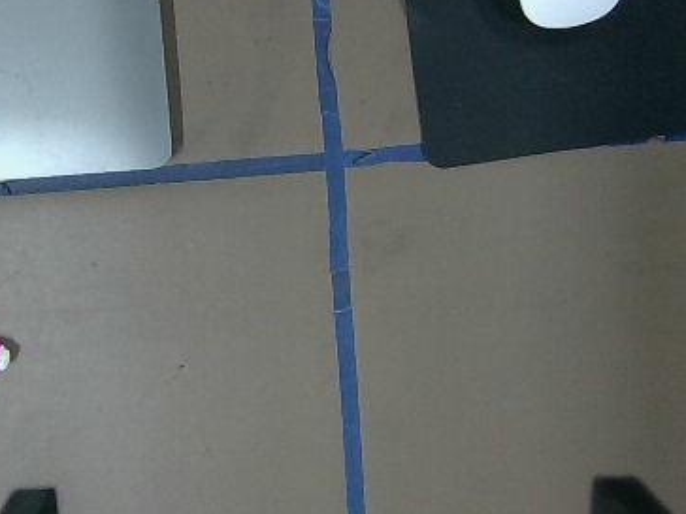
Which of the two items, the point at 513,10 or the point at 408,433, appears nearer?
the point at 513,10

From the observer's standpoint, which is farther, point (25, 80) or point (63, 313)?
point (63, 313)

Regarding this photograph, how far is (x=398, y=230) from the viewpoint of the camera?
0.494 m

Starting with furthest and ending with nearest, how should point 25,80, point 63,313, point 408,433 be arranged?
point 408,433 → point 63,313 → point 25,80

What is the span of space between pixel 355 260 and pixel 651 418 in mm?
194

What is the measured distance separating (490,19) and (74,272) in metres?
0.267

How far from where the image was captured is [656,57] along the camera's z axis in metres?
0.489

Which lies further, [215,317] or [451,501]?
[451,501]

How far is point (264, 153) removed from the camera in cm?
47.7

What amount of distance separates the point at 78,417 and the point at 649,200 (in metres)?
0.343

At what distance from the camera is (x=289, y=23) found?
1.526 feet

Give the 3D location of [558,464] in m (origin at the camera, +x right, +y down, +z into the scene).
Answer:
(0.123, 0.118, 0.530)

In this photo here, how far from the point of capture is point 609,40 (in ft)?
1.589

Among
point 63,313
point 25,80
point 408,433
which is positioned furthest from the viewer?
point 408,433

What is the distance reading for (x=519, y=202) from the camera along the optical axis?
0.498 m

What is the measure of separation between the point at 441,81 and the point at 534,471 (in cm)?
23.1

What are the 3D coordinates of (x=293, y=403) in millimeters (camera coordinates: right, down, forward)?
(-29, 83, 507)

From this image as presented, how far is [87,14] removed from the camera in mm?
447

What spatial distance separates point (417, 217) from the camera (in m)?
0.493

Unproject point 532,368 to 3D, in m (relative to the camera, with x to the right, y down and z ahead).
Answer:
(0.106, 0.062, 0.517)

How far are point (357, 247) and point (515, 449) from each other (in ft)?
0.490

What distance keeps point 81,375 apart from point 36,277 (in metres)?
0.061

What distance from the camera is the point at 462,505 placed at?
1.736 ft
